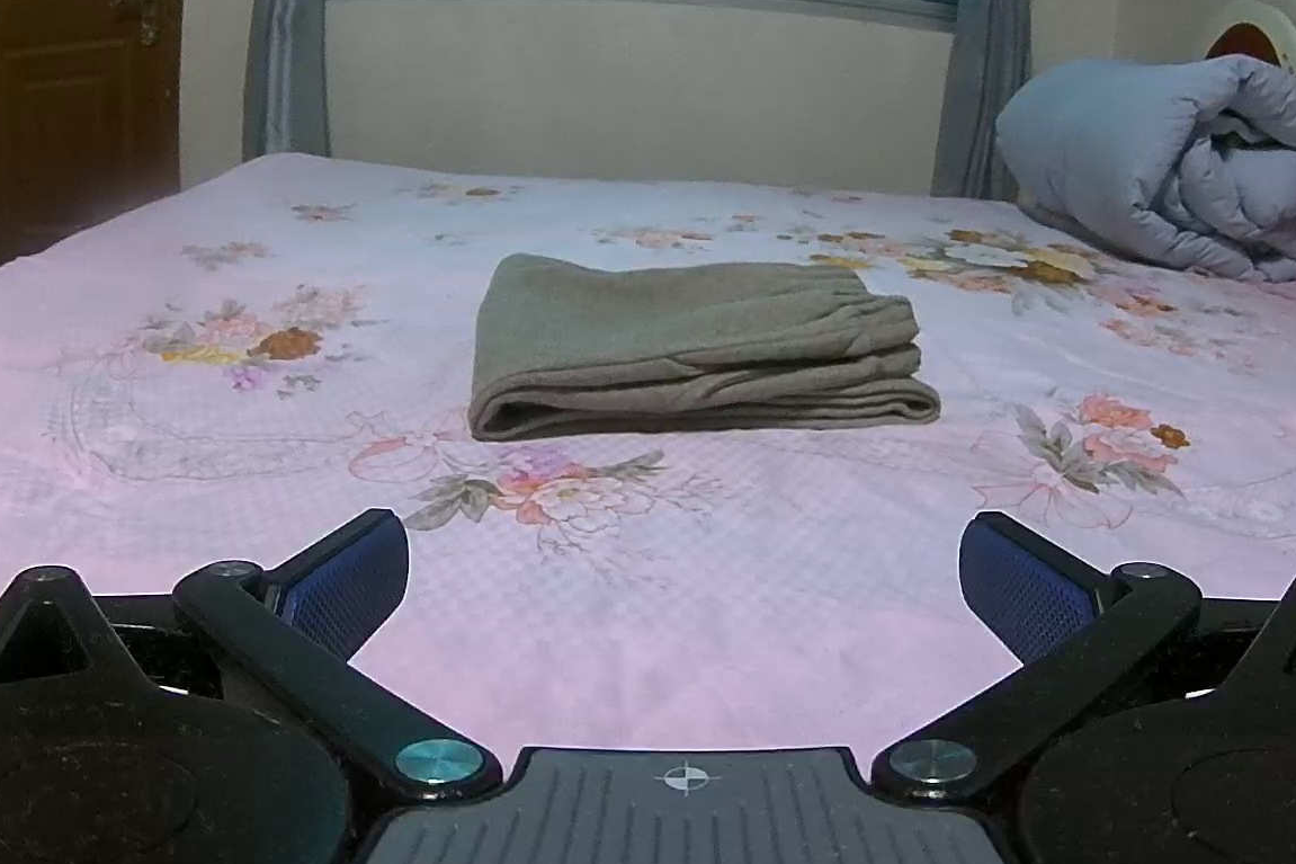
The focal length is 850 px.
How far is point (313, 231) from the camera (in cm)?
97.3
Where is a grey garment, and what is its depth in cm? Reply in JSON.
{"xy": [702, 347], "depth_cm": 52.4}
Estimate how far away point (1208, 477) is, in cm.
47.3
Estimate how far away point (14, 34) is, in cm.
172.0
